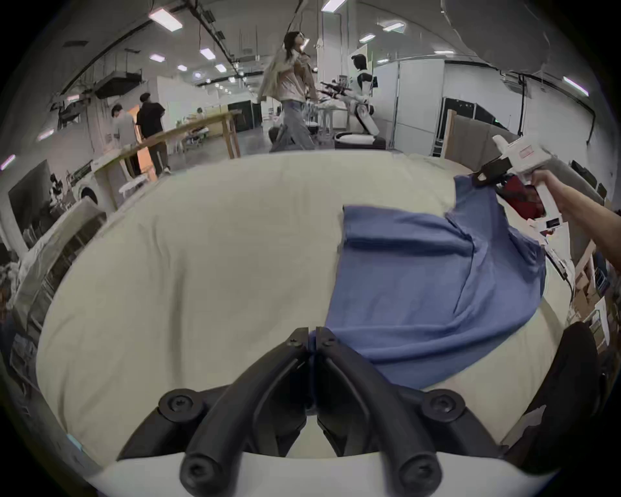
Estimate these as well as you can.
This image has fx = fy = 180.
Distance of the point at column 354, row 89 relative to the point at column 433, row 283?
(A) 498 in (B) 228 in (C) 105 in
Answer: (C) 105 in
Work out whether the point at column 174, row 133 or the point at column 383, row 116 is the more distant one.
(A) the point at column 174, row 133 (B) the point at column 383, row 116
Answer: (B) the point at column 383, row 116
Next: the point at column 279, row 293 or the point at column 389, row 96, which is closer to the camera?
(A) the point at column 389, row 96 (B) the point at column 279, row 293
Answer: (B) the point at column 279, row 293
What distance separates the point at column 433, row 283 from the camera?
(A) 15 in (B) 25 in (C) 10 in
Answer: (C) 10 in
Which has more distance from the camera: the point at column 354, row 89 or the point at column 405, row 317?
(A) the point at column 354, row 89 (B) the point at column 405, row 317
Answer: (A) the point at column 354, row 89
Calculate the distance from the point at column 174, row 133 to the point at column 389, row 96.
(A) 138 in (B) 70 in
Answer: (A) 138 in
